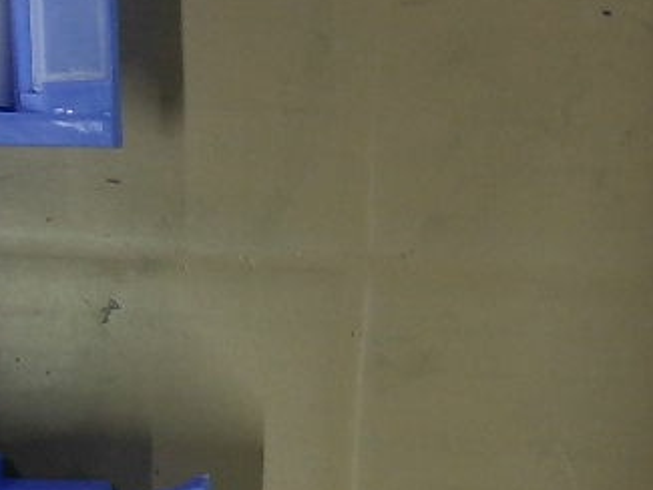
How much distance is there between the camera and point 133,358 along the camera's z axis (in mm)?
444

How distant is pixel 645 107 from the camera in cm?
43.5

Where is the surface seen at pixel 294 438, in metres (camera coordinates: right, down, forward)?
(-0.016, 0.095, 0.448)

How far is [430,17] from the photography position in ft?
1.414

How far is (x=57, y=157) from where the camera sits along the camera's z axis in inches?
17.15

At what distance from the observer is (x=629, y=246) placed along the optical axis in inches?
17.35

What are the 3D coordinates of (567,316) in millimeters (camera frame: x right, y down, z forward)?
(116, 34, 444)

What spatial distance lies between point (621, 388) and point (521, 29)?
0.178 metres

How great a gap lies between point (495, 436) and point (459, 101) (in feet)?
0.533

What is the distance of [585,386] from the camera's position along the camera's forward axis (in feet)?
1.465

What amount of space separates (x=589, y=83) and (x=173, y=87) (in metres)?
0.192

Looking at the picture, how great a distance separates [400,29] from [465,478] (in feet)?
0.713

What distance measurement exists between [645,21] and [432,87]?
0.102 m

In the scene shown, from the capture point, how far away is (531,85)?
1.423 feet

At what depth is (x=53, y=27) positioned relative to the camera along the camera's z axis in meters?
0.376

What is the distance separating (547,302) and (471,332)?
3.9 centimetres

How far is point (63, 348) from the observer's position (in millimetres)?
444

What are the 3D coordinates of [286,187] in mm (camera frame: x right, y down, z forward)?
(-19, -27, 437)
